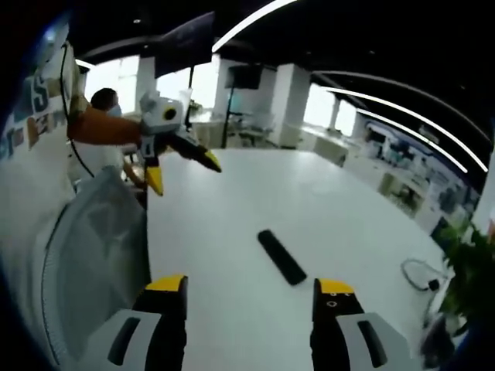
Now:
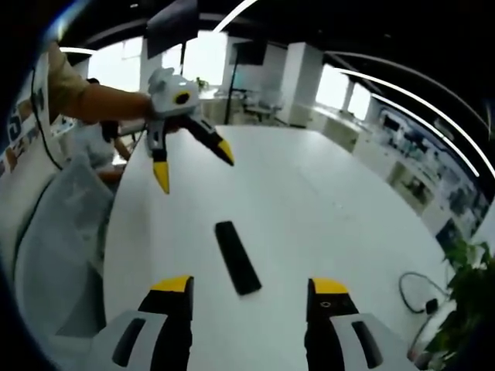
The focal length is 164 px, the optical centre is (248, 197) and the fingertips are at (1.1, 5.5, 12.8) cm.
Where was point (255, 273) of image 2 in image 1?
[298, 266]
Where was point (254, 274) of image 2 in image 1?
[298, 267]
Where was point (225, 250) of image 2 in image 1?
[271, 251]
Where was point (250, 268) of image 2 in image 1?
[295, 263]
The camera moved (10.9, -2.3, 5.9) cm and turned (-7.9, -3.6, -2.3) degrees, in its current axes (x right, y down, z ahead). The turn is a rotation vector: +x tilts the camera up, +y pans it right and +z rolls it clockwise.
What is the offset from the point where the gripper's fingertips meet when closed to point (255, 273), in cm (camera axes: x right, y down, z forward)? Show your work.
In image 1: (298, 266)
Lens distortion: too large to triangulate
Estimated depth ≈ 25.4 cm
Right of the camera ≈ 1.1 cm
Down from the camera ≈ 12.6 cm
Offset = (right, down, depth) - fingertips = (1.1, 12.6, 25.4) - (1.1, 5.5, 12.8) = (0.0, 7.1, 12.6) cm
Between the fingers? no
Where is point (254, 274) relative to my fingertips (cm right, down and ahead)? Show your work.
In image 1: (298, 267)
Lens distortion: too large to triangulate
Estimated depth ≈ 25.1 cm
Right of the camera ≈ 1.0 cm
Down from the camera ≈ 12.8 cm
Offset = (right, down, depth) - fingertips = (1.0, 12.8, 25.1) - (1.1, 5.5, 12.8) = (-0.1, 7.3, 12.3) cm
Between the fingers? no
